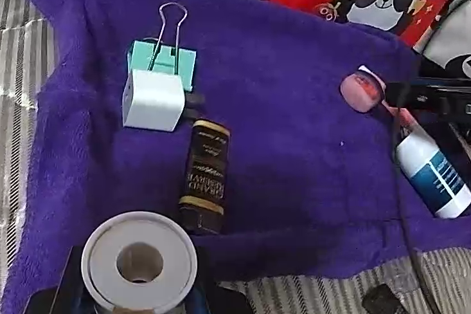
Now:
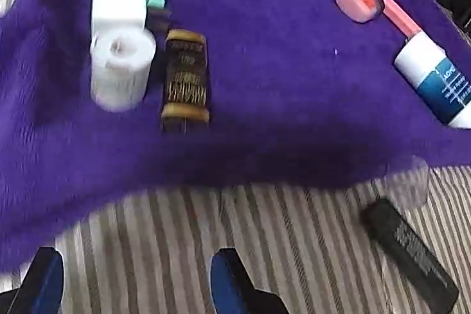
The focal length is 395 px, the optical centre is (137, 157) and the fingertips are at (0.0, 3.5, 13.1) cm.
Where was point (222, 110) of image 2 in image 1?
[239, 201]
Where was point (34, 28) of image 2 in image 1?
[80, 109]
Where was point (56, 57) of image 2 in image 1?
[95, 138]
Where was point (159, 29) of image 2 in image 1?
[188, 116]
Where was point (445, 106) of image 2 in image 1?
[436, 196]
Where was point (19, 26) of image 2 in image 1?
[66, 105]
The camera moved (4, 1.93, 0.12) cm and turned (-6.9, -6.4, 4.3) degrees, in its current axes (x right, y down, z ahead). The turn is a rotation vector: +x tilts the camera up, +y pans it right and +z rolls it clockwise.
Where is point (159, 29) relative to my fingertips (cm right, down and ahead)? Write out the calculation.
Match in image 1: (188, 116)
Lens distortion: small
Corrected for the turn = (188, 116) rotated by (6.9, 6.4, -4.3) degrees = (230, 60)
Disparity in x = 230 - 159 = 71 px
Pixels from centre = 230 - 137 = 93 px
Depth = (focal length × move right - pixels from centre × move ahead) / disparity = (395 × 4 - 93 × 0.12) / 71 = (1580 - 11.16) / 71 = 1568.84 / 71 = 22.1 cm
Right of the camera ≈ 1.3 cm
Down from the camera ≈ -7.4 cm
Offset = (right, down, depth) - fingertips = (1.3, -7.4, 22.1) - (0.0, 3.5, 13.1) = (1.3, -10.9, 9.0) cm
Between the fingers? no
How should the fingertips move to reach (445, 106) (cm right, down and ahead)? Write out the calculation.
Match in image 1: (436, 196)
Lens distortion: too large to triangulate
Depth ≈ 20.8 cm
Right of the camera ≈ 21.1 cm
Down from the camera ≈ -3.5 cm
Offset = (right, down, depth) - fingertips = (21.1, -3.5, 20.8) - (0.0, 3.5, 13.1) = (21.1, -7.0, 7.7) cm
Between the fingers? no
